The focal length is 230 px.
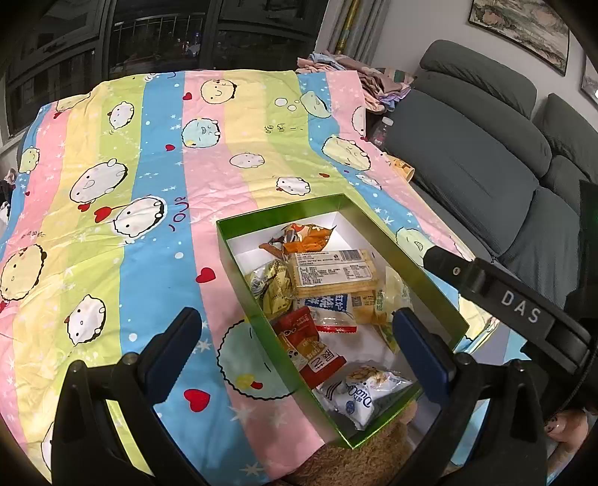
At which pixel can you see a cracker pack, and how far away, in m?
[335,271], 0.251 m

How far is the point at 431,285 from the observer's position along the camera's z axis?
0.811 feet

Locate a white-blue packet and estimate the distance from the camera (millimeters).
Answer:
(363, 393), 161 millimeters

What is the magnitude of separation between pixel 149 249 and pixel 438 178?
77.2 cm

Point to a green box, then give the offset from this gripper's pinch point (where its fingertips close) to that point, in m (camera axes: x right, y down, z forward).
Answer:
(236, 271), offset (-0.062, -0.008, 0.089)

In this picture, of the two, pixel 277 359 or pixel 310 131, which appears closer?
pixel 277 359

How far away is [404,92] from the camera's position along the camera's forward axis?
2.269 ft

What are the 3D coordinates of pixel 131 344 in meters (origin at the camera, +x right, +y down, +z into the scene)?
(-0.192, 0.114, 0.191)

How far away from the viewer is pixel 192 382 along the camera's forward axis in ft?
0.598

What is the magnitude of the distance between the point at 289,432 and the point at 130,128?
2.247 ft

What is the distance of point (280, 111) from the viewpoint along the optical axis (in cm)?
57.3

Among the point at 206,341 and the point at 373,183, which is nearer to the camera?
the point at 206,341

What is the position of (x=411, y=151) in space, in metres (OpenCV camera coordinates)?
(0.371, -0.307, 0.651)

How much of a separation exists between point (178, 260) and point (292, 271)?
16.4cm

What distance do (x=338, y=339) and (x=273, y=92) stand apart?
64.6cm

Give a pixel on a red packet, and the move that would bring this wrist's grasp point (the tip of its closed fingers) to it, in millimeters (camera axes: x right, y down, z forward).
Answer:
(310, 346), offset (12, 68, 85)

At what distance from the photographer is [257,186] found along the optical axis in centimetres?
43.1

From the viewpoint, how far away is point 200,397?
0.173m

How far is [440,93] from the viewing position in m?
0.653

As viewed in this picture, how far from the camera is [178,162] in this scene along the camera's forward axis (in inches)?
17.73

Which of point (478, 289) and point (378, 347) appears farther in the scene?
point (378, 347)

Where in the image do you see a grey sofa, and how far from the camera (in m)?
(486,150), 0.536 m

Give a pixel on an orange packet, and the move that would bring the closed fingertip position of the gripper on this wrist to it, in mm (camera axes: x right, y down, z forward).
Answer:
[307,239], offset (10, -41, 165)
